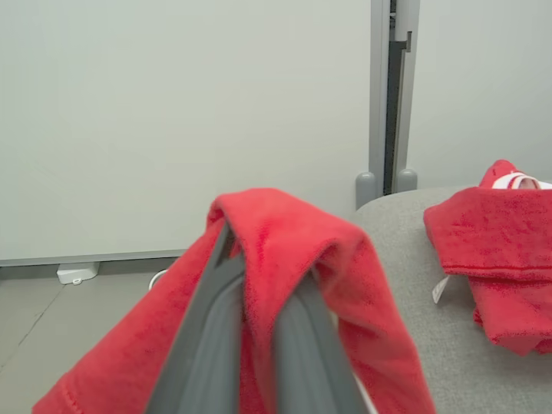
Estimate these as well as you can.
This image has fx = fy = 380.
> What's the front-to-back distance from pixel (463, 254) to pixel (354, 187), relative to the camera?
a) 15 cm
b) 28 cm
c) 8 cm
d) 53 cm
d
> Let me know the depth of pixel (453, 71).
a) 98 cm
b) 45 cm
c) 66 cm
c
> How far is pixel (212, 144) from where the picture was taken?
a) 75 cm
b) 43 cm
a
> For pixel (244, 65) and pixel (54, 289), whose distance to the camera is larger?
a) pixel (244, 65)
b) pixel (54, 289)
b
